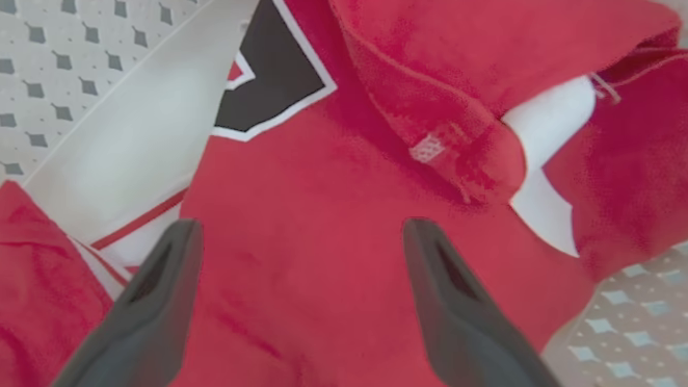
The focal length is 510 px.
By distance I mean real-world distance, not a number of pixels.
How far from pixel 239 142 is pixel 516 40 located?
79mm

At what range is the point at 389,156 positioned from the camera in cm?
13.8

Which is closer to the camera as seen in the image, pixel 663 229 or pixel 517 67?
pixel 517 67

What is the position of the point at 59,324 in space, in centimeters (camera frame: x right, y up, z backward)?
(-8.0, -3.7, -13.8)

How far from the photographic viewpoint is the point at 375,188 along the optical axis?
137mm

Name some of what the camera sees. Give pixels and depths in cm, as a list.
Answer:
- red clothing (397, 32): 12.4 cm

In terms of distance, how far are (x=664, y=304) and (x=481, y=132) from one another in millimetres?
96

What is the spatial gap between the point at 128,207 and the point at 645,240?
0.559 ft

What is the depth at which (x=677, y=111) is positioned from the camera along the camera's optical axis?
6.13 inches

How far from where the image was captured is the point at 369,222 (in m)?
0.136

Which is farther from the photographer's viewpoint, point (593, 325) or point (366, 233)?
point (593, 325)

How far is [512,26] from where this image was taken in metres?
0.133

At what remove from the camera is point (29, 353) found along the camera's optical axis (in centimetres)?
13.5

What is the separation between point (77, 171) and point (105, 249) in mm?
29

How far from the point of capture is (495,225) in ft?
0.467

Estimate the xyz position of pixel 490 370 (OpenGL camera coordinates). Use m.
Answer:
(0.020, -0.025, -0.072)

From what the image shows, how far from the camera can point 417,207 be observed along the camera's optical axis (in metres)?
0.138

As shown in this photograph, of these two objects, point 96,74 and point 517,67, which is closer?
point 517,67
